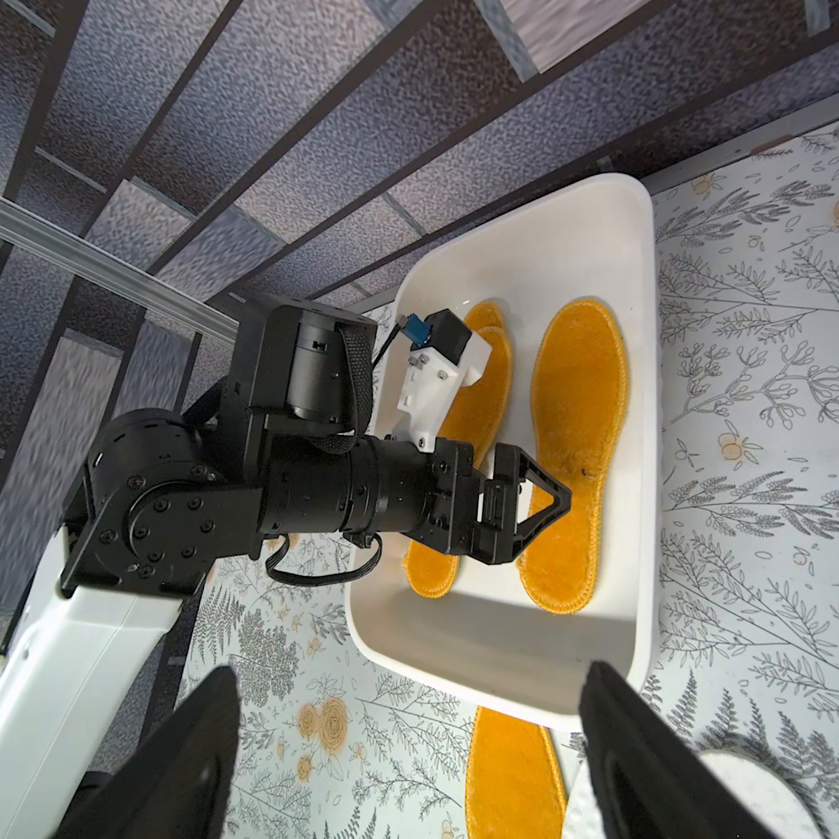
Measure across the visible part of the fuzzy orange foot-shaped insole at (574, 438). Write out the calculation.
Actual span ~ 23.5 cm
Edges: (557, 613), (589, 300)
Apparent span = sqrt((589 - 557)**2 + (613 - 300)**2) = 315 px
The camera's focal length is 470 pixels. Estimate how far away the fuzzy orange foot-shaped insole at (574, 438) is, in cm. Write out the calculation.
Distance from the camera = focal length * actual span / apparent span = 470 * 23.5 / 315 = 35.1 cm
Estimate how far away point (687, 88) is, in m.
0.37
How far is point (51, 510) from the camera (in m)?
0.64
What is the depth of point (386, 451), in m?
0.30
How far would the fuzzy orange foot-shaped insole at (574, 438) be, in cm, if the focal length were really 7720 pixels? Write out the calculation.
Distance from the camera = focal length * actual span / apparent span = 7720 * 23.5 / 315 = 575.9 cm
